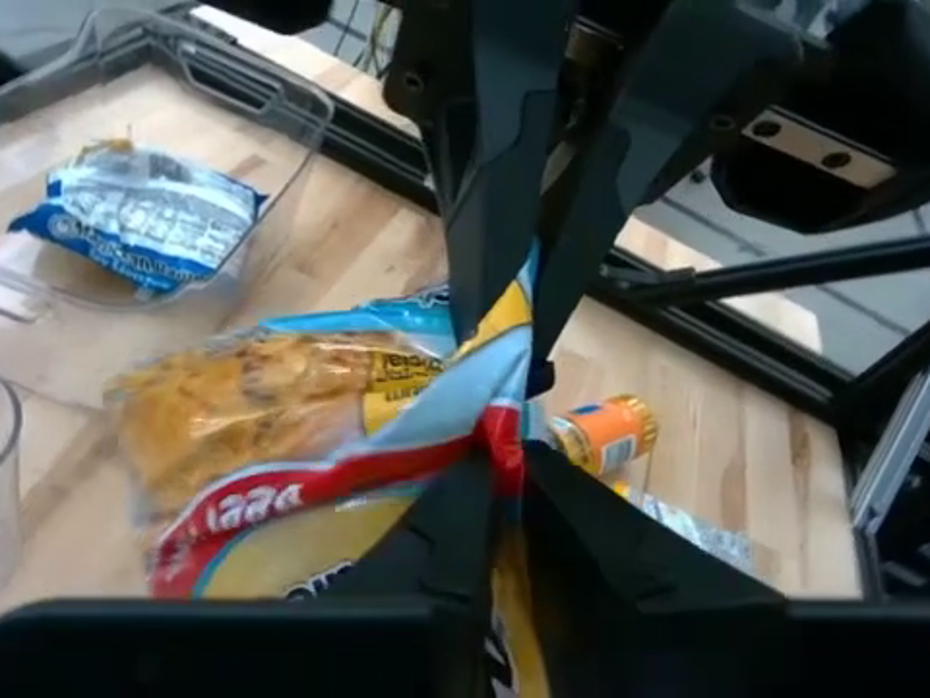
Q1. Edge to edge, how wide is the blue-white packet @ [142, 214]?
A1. Approx. 12.5 centimetres

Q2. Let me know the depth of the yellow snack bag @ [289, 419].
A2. Approx. 12.0 centimetres

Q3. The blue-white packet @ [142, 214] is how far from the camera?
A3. Approx. 40.0 centimetres

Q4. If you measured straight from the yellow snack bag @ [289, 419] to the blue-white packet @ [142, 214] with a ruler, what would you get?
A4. Approx. 34.1 centimetres

